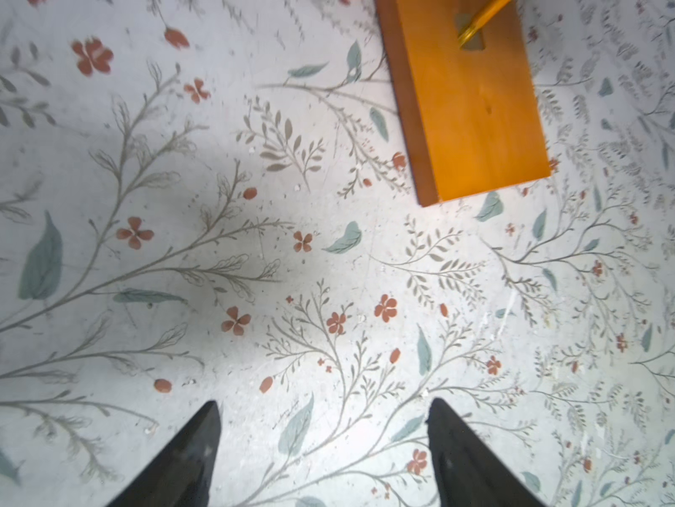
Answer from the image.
### How far back from the lens is the surface at 200,307? Tell me briefly.
It's roughly 138 millimetres from the lens.

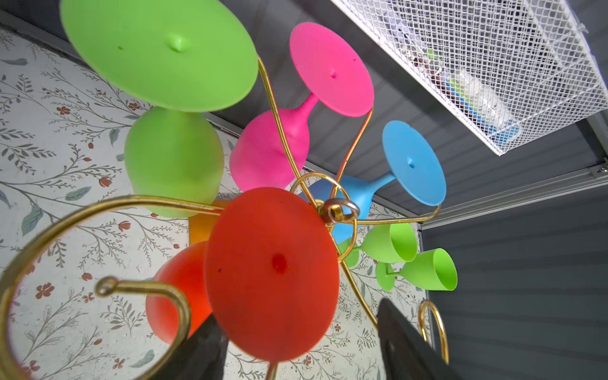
### How far back from the lens is the surface at 392,166? Tell me briefly.
It's roughly 162 millimetres from the lens.

